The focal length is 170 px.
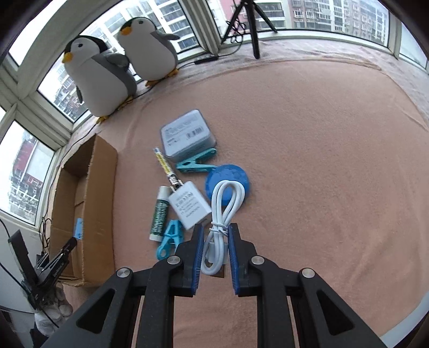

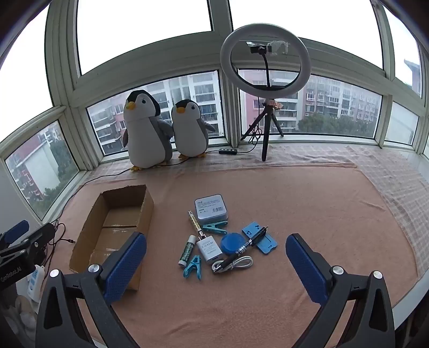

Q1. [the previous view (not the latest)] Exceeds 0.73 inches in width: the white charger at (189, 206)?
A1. Yep

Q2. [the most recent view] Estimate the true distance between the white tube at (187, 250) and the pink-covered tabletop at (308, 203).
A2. Close to 12.4 inches.

